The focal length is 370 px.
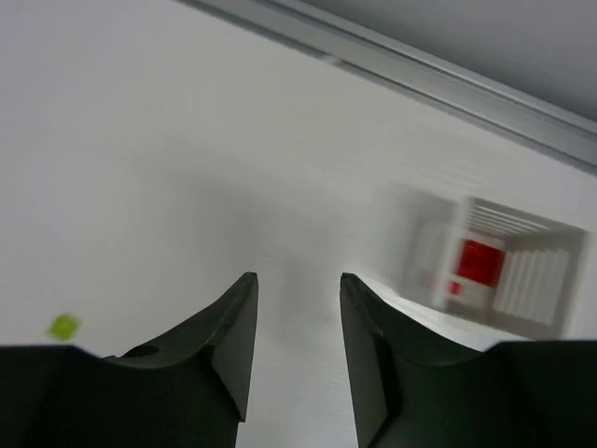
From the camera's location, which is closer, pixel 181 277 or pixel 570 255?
pixel 570 255

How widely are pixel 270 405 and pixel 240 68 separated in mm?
308

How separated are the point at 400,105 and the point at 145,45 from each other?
0.250 m

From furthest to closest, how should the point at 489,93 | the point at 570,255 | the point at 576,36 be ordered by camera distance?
1. the point at 489,93
2. the point at 576,36
3. the point at 570,255

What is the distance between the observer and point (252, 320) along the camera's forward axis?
0.128 m

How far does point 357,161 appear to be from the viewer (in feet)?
1.102

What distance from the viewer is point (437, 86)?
0.344 m

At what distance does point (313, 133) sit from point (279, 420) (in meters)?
0.256

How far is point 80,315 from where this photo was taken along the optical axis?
327 mm

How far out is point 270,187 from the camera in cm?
33.5

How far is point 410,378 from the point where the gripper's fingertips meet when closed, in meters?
0.095

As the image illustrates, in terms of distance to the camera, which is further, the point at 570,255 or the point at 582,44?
the point at 582,44

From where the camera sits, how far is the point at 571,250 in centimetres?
22.8

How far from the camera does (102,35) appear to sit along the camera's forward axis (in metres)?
0.351

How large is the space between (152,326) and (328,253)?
0.170 meters

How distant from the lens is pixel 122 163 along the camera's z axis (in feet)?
1.113

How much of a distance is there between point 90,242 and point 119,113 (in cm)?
12.3

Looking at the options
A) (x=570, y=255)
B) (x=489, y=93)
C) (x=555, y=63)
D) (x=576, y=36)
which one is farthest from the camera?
(x=489, y=93)

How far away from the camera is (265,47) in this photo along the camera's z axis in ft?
1.136

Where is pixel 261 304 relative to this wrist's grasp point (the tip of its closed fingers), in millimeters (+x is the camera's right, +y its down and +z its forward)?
(-36, 46, 177)

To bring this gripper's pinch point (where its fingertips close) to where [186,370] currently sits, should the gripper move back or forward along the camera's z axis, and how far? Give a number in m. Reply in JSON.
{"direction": "back", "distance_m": 0.092}

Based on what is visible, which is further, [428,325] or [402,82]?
[402,82]

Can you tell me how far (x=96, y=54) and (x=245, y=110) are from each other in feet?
0.513

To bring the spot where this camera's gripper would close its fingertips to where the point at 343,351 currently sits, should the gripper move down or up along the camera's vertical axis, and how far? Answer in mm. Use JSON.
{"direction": "down", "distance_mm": 86}

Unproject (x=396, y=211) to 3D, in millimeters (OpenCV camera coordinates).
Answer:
(83, -16, 332)

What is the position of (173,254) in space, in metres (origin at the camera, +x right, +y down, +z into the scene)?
(-0.119, 0.023, 0.331)

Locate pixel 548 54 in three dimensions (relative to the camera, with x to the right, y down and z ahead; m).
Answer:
(0.204, -0.145, 0.303)
